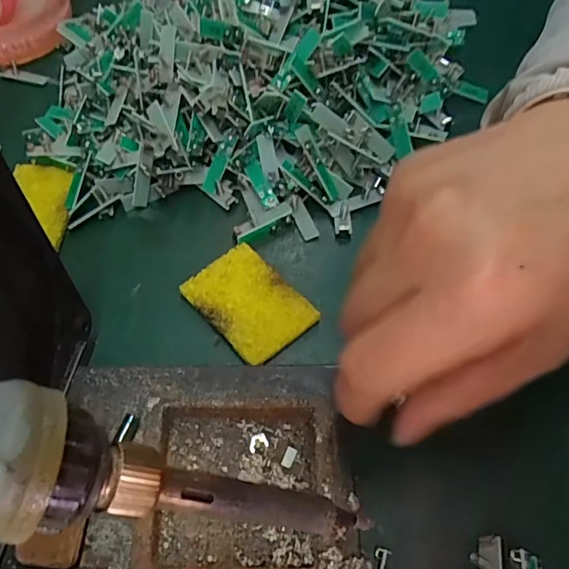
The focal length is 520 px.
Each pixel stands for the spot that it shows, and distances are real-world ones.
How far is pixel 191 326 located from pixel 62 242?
0.283 ft

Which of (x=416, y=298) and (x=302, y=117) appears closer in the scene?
(x=416, y=298)

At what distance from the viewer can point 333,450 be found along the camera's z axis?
0.199m

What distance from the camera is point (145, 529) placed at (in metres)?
0.179

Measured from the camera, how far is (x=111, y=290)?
25.4 cm

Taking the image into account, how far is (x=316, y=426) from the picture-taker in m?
0.204

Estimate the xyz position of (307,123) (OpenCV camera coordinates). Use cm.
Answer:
(1.1, -8.1, 28.5)

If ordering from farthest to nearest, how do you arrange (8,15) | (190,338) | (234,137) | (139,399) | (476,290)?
(8,15) > (234,137) > (190,338) > (139,399) > (476,290)

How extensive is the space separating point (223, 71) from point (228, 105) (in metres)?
0.019

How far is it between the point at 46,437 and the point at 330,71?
0.254m

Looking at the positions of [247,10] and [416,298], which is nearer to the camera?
[416,298]

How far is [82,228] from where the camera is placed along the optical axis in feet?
0.891

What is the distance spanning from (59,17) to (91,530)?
0.320 metres

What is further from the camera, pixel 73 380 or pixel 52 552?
pixel 73 380

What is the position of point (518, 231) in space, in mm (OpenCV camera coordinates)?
(61, -13, 146)

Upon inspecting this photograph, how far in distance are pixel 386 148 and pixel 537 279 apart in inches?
6.49

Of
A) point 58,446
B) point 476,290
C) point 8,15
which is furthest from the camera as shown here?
point 8,15

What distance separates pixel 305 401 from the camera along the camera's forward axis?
21.1 cm

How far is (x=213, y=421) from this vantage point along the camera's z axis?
0.698 ft

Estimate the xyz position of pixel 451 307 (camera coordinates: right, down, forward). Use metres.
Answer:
(0.044, 0.007, 0.143)

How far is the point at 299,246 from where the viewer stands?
0.889 feet

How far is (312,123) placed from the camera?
28.4 cm

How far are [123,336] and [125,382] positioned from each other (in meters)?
0.033
